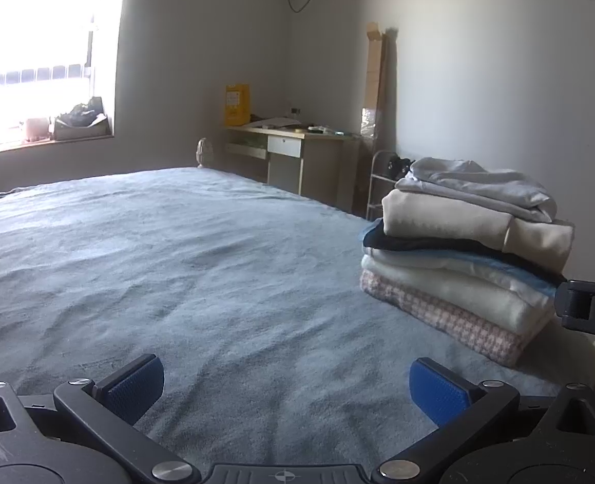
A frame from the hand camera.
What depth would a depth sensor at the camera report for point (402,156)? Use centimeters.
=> 196 cm.
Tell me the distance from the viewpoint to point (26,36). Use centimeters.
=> 196 cm.
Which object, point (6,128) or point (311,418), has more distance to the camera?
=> Point (6,128).
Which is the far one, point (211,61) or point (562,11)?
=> Point (211,61).
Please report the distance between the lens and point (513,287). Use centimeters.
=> 41 cm.
